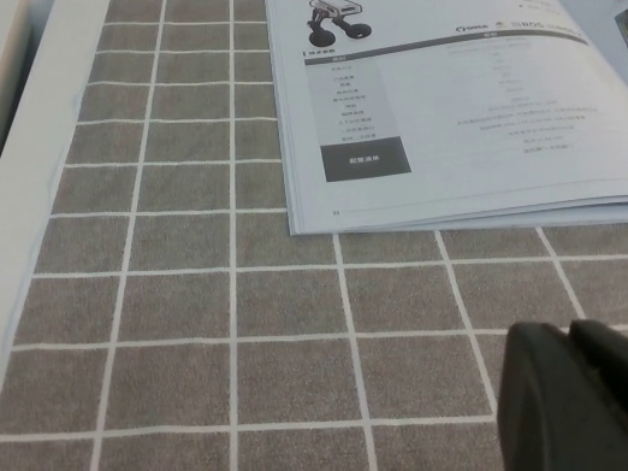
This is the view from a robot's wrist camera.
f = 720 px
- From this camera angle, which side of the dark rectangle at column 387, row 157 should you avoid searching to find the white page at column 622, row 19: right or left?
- Left
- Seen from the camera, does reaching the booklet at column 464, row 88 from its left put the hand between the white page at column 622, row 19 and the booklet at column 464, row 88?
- No
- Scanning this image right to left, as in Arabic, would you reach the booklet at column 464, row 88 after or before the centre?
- Before
